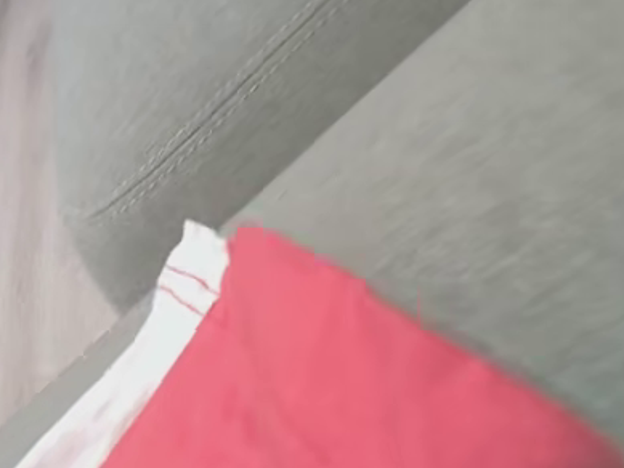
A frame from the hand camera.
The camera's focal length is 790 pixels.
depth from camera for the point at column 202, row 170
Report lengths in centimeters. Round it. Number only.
37
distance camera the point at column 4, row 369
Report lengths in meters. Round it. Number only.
1.19
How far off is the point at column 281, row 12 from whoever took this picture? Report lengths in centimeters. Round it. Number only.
35
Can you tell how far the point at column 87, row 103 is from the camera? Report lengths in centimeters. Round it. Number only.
42
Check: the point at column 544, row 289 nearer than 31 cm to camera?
yes
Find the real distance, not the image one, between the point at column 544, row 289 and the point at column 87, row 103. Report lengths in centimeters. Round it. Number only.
33
